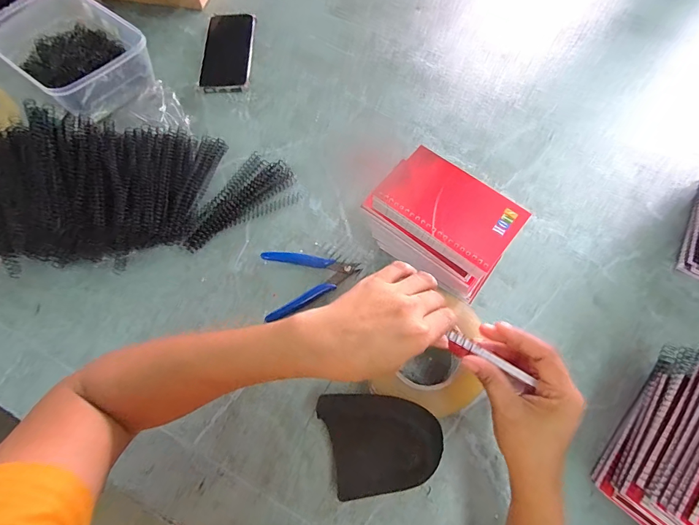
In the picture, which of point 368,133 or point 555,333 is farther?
point 368,133

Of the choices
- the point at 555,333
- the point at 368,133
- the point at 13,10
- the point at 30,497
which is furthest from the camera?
the point at 13,10

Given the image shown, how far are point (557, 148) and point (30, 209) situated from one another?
0.674 m

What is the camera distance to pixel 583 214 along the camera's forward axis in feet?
1.668

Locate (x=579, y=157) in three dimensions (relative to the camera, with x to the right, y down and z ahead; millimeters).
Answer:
(327, -149, 545)

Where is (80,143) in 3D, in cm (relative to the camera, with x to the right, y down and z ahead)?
(-33.9, -15.0, 48.4)

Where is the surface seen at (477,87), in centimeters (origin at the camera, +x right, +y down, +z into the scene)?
(20.2, -27.5, 60.3)

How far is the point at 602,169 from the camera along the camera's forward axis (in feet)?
1.758

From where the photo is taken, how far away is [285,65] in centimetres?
62.2

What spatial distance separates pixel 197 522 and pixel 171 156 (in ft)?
1.439

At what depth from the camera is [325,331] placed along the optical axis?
273 millimetres

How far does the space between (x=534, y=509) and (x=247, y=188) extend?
0.467 metres

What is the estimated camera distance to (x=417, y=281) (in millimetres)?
307

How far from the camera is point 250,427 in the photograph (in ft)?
1.361

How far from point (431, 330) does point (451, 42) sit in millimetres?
565

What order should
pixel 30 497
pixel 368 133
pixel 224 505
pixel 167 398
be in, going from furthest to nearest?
pixel 368 133
pixel 224 505
pixel 167 398
pixel 30 497

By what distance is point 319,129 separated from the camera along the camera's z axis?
575 millimetres

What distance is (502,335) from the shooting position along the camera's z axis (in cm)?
31.2

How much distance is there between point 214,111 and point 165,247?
0.783 ft

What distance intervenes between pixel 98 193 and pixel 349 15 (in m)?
0.507

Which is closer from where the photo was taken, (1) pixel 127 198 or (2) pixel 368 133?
(1) pixel 127 198

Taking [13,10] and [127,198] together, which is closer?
[127,198]

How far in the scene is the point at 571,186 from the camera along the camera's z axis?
526 millimetres
